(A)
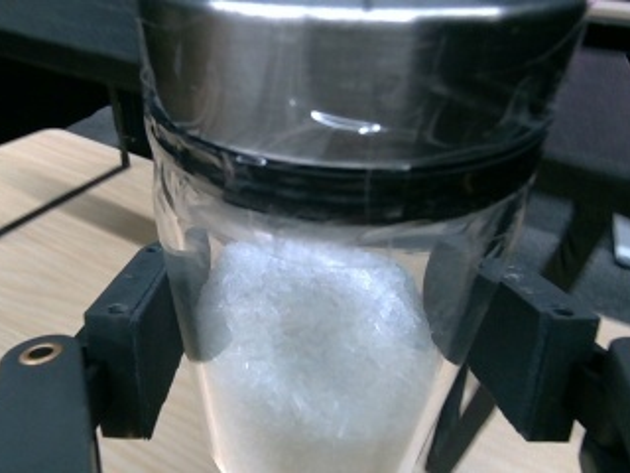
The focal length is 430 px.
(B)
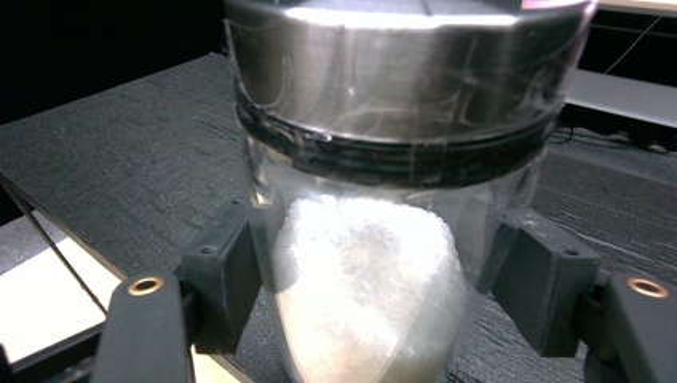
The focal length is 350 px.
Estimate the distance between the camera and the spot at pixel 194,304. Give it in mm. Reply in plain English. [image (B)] It's roughly 70 mm from the lens.
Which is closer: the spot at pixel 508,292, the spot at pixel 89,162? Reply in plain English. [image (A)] The spot at pixel 508,292, I think.
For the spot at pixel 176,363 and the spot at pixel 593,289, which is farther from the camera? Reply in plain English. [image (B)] The spot at pixel 593,289 is deeper.
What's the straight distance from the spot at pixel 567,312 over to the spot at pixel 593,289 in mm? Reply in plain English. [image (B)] Just about 7 mm.
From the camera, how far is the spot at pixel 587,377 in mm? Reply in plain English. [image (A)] 72 mm, roughly.
